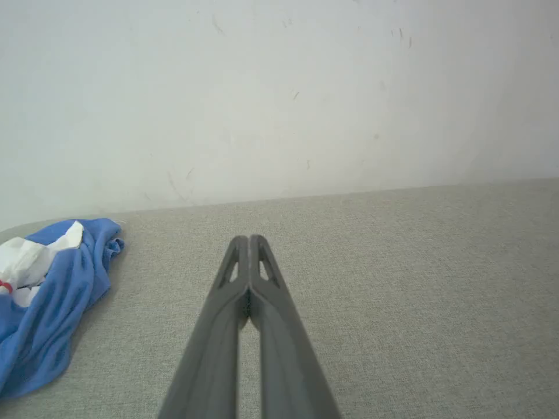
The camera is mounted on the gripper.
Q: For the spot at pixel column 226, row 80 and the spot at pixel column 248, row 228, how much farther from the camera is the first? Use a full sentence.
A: The difference in camera distance, the spot at pixel column 226, row 80 minus the spot at pixel column 248, row 228, is 9 cm.
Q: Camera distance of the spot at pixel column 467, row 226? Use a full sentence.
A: In this image, the depth of the spot at pixel column 467, row 226 is roughly 36 cm.
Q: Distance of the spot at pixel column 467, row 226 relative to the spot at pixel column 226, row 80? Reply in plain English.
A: Straight-line distance, the spot at pixel column 226, row 80 to the spot at pixel column 467, row 226: 40 cm.
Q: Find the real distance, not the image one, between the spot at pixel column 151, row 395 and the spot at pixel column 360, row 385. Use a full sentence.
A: As the crow flies, the spot at pixel column 151, row 395 to the spot at pixel column 360, row 385 is 15 cm.
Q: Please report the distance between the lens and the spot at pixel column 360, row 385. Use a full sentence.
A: From where the picture was taken, the spot at pixel column 360, row 385 is about 21 cm away.
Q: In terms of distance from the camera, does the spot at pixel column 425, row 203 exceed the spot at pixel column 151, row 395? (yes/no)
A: yes
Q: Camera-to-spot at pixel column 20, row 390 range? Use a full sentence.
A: Looking through the camera, the spot at pixel column 20, row 390 is about 19 cm away.
